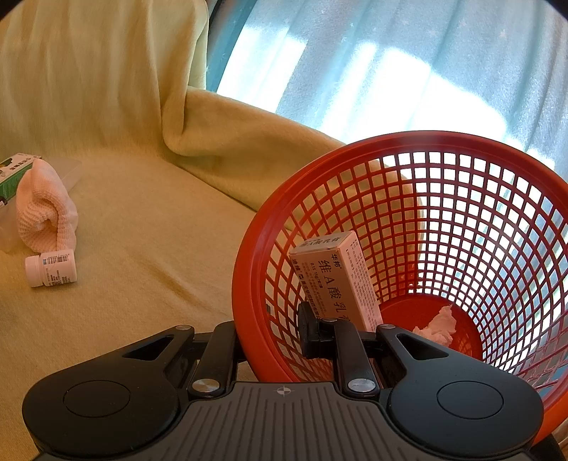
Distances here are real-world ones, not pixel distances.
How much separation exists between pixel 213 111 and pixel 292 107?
0.723 ft

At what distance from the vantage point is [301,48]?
516 millimetres

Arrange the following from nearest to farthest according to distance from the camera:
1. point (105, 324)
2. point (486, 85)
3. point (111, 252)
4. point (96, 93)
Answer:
point (105, 324) < point (111, 252) < point (96, 93) < point (486, 85)

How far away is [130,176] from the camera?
399 millimetres

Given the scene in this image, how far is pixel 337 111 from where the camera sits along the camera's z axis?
55.5cm

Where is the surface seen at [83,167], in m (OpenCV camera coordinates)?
(-0.351, -0.135, 0.352)

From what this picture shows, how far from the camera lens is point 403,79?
477mm

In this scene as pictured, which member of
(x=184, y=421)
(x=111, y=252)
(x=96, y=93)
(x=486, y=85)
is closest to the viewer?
(x=184, y=421)

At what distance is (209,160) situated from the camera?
0.490 metres

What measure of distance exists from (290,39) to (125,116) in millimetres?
435

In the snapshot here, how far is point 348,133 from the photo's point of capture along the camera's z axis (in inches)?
22.17

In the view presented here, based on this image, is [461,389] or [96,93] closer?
[461,389]

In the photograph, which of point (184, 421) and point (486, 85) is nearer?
point (184, 421)

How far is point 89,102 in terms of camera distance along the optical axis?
314 mm

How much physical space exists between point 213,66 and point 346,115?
1.272ft

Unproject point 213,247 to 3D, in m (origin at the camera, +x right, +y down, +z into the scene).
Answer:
(-0.092, 0.004, 0.338)

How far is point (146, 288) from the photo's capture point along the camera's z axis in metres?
0.228

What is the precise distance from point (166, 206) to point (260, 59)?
47.4 centimetres

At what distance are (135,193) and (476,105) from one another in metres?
0.731

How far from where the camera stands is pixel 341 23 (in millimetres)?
460

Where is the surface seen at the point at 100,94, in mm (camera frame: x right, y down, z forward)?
(-314, -256, 318)

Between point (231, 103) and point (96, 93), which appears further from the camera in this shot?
point (231, 103)

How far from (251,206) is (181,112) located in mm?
235
